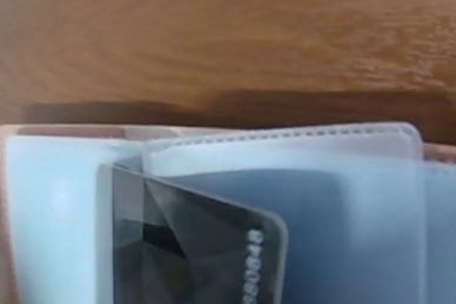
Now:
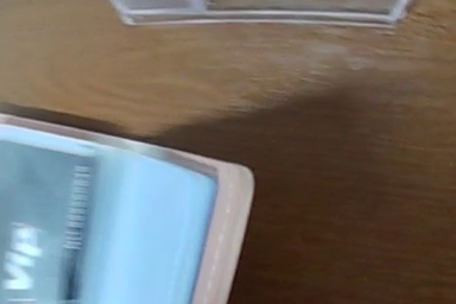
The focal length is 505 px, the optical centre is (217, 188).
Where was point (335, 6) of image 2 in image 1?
out of view
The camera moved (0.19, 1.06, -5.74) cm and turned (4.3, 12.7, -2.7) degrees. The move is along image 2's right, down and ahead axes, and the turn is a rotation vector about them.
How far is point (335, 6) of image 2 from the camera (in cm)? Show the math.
In image 1: out of view, so can't triangulate
Depth by eye ≈ 13.9 cm
